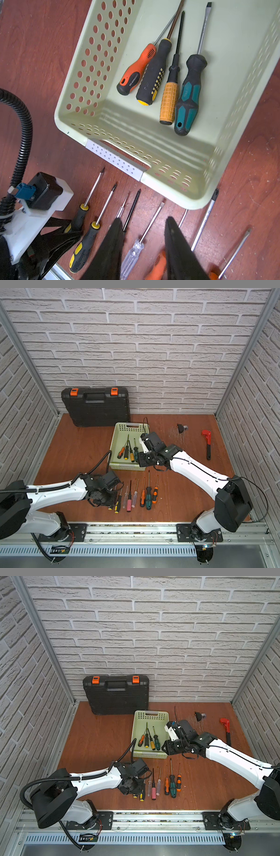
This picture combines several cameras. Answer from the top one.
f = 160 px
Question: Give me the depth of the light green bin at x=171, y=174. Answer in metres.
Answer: 0.183 m.

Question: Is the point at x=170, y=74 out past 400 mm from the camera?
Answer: No.

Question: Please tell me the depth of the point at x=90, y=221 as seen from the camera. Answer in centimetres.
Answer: 28.6 cm.

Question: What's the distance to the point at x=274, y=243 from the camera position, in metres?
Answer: 0.182 m.

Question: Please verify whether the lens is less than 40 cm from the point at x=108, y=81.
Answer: Yes.

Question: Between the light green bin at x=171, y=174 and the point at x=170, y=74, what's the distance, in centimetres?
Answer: 13.3 cm.

